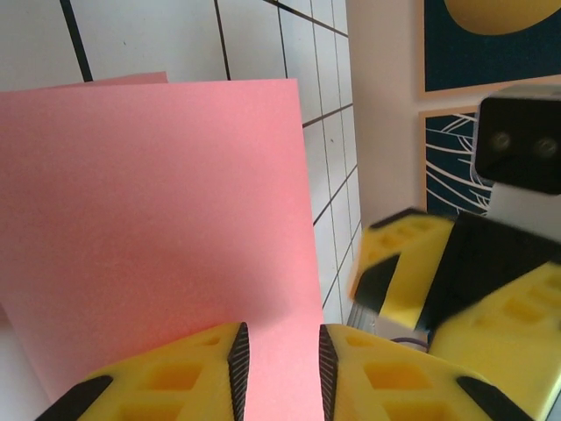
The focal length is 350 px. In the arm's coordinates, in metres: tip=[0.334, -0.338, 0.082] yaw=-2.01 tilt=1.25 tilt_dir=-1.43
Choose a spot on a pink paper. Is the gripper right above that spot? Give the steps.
Pink paper: pixel (156, 214)
Where the gripper would land: (92, 316)
Gap right in the image ≈ -0.020 m (measured in the arm's xy plane; from this camera angle, the point appears right of the landing spot)
Gap up in the image ≈ 0.033 m
Image right, in the arm's axes = (cos(yaw), sin(yaw)) = (cos(-2.01), sin(-2.01)) = (-0.425, -0.905)
Image up, in the arm's axes = (-sin(yaw), cos(yaw)) = (0.905, -0.425)
Move = gap right × image right + gap up × image up = -0.020 × (-0.425, -0.905) + 0.033 × (0.905, -0.425) = (0.038, 0.004) m
Goal = tip + move = (0.334, -0.338) + (0.038, 0.004) = (0.372, -0.334) m
Length of the move = √(0.038² + 0.004²) = 0.038 m
Lined up (within 0.02 m)? 0.038 ≥ 0.02, so no
